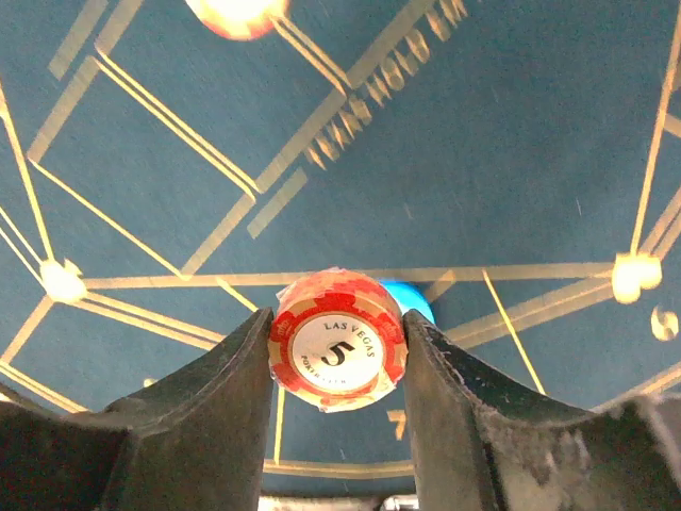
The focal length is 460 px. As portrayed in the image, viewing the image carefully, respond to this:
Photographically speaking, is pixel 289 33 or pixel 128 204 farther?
pixel 128 204

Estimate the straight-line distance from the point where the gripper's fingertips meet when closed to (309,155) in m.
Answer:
0.090

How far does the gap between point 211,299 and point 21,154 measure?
0.111m

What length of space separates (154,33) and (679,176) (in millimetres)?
238

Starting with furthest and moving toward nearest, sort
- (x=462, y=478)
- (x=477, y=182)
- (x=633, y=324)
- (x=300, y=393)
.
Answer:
1. (x=633, y=324)
2. (x=477, y=182)
3. (x=300, y=393)
4. (x=462, y=478)

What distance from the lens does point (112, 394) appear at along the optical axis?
10.48 inches

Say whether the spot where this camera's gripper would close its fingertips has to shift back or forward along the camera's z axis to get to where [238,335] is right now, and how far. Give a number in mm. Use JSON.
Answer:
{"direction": "back", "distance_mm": 33}

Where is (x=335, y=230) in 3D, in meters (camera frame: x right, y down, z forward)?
(-0.002, -0.012, 0.223)

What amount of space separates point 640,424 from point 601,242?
8.33 inches

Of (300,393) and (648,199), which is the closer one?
(300,393)

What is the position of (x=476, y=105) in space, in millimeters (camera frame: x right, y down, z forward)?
(58, -64, 198)

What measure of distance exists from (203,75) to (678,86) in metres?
0.201

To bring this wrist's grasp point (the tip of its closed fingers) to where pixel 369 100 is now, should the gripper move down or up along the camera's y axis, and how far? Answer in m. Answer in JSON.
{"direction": "up", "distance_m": 0.087}

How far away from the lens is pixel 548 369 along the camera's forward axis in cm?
24.7

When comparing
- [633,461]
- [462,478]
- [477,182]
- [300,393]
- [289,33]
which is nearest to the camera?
[633,461]

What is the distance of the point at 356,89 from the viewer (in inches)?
7.79

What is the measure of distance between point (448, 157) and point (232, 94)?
9.9 centimetres

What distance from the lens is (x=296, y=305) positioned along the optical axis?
0.421 feet

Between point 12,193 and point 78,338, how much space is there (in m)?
0.083

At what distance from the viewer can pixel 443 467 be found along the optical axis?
8.7 centimetres

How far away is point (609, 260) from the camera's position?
0.222 m

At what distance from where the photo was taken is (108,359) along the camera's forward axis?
257mm

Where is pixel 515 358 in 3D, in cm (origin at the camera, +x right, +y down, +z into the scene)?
(9.4, 5.5, 24.6)

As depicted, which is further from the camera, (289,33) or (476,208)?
(476,208)

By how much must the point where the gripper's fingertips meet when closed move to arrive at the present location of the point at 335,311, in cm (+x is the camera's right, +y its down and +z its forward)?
(-0.1, -0.5, -2.1)

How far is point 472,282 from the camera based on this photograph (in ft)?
0.755

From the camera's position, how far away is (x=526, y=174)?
209 mm
